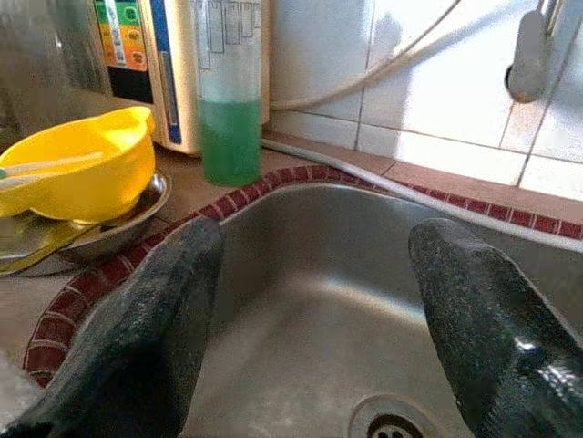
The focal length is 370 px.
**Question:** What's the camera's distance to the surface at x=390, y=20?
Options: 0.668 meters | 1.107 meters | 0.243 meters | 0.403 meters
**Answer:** 0.403 meters

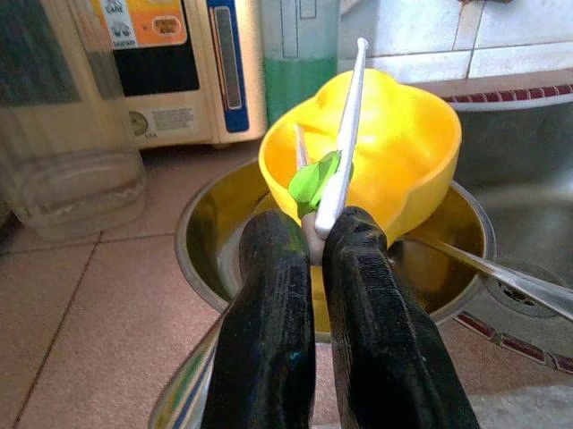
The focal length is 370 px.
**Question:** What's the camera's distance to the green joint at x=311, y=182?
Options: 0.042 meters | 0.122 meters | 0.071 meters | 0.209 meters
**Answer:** 0.122 meters

